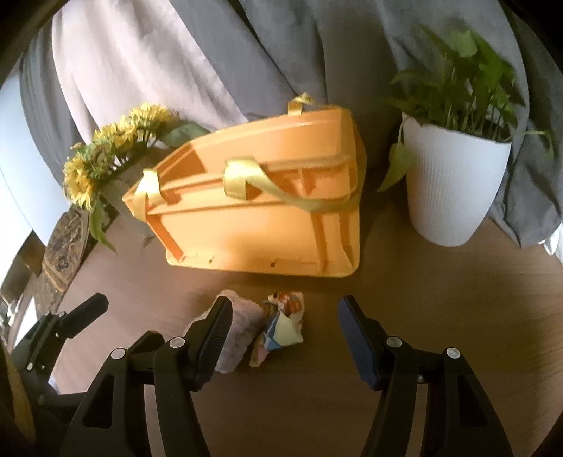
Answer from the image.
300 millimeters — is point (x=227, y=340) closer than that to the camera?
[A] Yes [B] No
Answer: [A] Yes
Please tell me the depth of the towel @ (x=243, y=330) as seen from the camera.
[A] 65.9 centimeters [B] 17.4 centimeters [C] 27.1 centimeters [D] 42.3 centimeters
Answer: [B] 17.4 centimeters
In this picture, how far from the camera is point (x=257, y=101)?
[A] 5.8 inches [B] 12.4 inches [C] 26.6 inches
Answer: [B] 12.4 inches
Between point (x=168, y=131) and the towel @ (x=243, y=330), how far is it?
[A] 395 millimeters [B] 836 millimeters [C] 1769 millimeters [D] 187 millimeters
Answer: [A] 395 millimeters
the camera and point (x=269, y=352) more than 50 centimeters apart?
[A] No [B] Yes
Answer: [A] No
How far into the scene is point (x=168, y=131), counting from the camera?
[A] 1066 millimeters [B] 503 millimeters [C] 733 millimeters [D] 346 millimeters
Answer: [D] 346 millimeters
